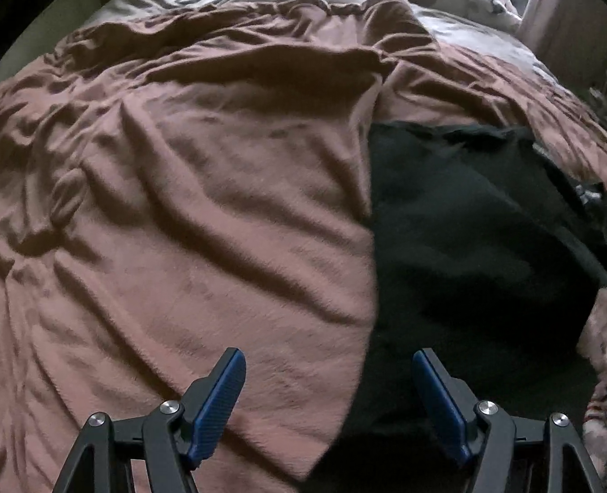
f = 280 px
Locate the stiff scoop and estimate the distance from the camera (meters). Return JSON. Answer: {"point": null, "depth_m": null}
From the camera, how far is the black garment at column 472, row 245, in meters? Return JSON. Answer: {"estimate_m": 0.152}
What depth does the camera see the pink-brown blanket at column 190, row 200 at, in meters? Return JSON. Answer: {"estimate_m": 0.173}
